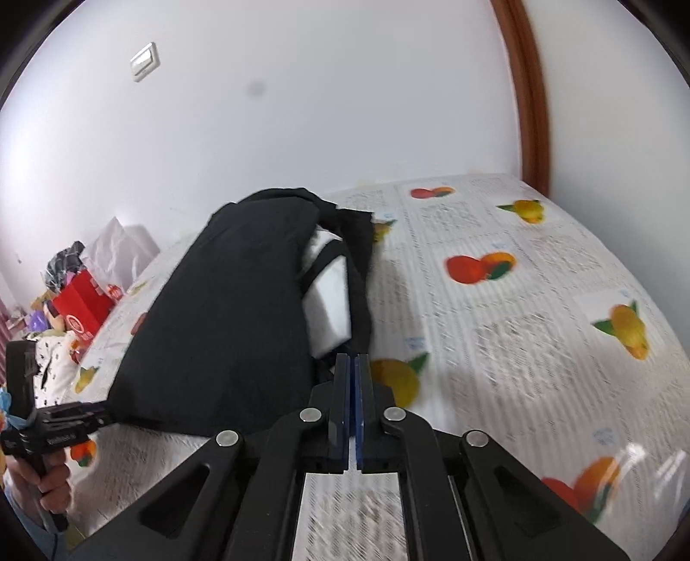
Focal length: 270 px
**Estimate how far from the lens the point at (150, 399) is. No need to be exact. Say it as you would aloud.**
One hundred sixty-six millimetres.

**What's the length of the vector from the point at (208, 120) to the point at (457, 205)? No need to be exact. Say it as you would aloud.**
Five hundred fifty-one millimetres.

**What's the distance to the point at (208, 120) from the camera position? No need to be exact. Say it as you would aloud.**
Four hundred thirty-seven millimetres.

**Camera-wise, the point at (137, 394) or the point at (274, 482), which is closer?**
The point at (274, 482).

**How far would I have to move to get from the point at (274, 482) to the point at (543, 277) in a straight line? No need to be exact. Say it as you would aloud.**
Two hundred eighty-eight millimetres.

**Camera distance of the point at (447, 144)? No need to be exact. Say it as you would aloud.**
Four hundred sixty-nine millimetres.

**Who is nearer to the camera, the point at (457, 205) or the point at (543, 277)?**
The point at (543, 277).

